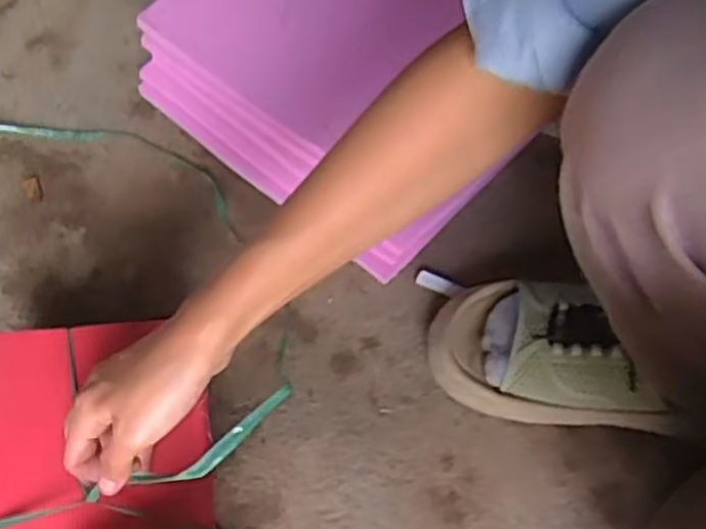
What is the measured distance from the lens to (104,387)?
0.389 meters

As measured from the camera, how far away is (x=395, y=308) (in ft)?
2.063

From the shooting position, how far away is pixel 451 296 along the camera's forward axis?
2.074 ft

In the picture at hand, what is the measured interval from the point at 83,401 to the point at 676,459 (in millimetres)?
438

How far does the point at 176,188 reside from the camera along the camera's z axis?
0.646m

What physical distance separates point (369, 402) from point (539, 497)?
0.436 feet

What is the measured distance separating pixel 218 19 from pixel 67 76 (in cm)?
16.1

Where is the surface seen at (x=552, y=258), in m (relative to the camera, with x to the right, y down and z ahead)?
(0.156, -0.004, 0.677)

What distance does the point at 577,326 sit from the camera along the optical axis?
22.63 inches

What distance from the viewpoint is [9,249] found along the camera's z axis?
1.966 feet

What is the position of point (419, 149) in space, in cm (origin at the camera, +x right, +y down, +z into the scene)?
(2.8, -5.4, 38.1)

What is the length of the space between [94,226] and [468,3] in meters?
0.387

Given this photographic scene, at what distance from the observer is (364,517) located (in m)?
0.549

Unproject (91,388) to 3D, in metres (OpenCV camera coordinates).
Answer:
(-0.141, 0.068, 0.394)

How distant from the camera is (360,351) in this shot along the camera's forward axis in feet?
1.996

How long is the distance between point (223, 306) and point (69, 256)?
0.936 feet

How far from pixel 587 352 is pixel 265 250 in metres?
0.274

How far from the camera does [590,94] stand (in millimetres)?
308
